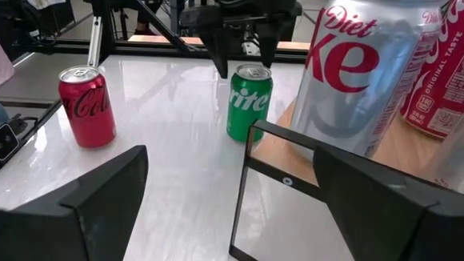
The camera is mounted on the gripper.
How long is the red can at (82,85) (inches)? I'd say 5.1 in.
